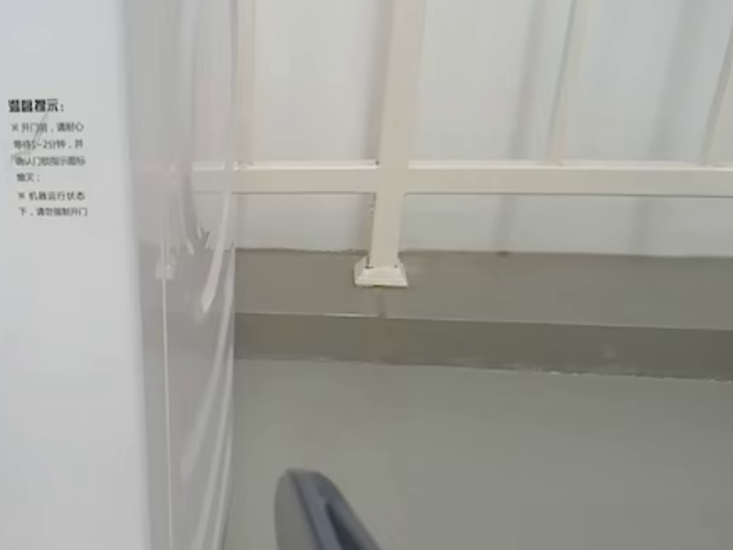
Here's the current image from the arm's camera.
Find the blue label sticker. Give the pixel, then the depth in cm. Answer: Not visible
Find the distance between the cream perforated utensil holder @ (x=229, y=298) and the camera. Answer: No cream perforated utensil holder visible
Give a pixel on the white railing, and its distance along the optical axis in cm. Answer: (x=406, y=175), 112.1 cm
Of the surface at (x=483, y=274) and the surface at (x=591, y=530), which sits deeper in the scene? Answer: The surface at (x=483, y=274)
